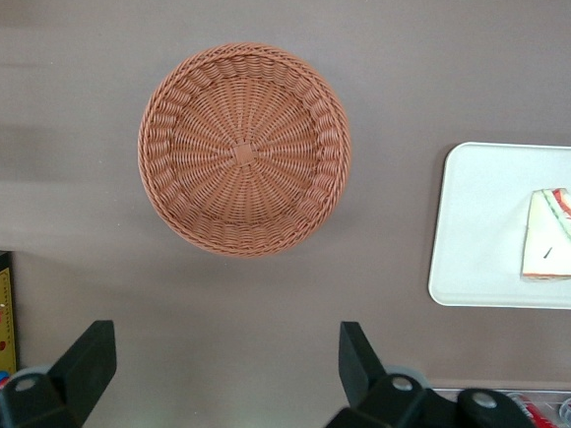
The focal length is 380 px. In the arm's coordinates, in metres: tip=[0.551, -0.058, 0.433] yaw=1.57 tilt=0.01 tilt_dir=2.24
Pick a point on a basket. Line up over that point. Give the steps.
Basket: at (243, 138)
Spot straight below the gripper: (247, 194)
Gap right in the image ≈ -0.004 m
Gap up in the image ≈ 0.085 m
Image right, in the arm's axes = (cos(yaw), sin(yaw)) = (cos(1.57), sin(1.57)) = (0.001, 1.000)
Image up, in the arm's axes = (-sin(yaw), cos(yaw)) = (-1.000, 0.001)
Move = gap right · image right + gap up · image up = -0.004 · (0.001, 1.000) + 0.085 · (-1.000, 0.001) = (-0.085, -0.004) m
Target = tip + move = (0.551, -0.058) + (-0.085, -0.004) = (0.466, -0.062) m
Length of the move = √((-0.085)² + (-0.004)²) = 0.085 m
Lined up already (within 0.02 m)? 0.085 ≥ 0.02, so no
